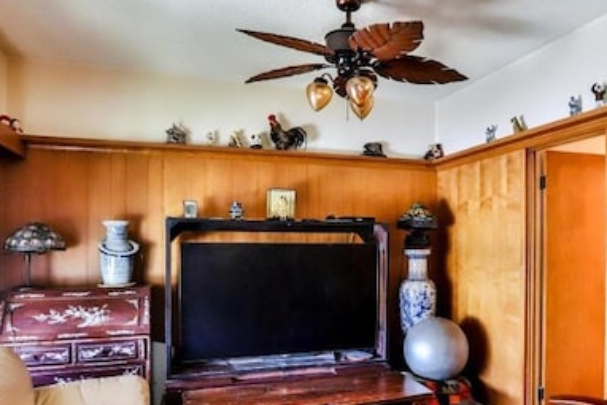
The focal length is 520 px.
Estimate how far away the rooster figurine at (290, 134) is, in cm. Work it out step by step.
Edges: (269, 133), (307, 133)
True span: about 30.7 cm
Span in pixels = 307 - 269 = 38 px
Distance from the camera = focal length * true span / span in pixels = 520 * 30.7 / 38 = 420.1 cm
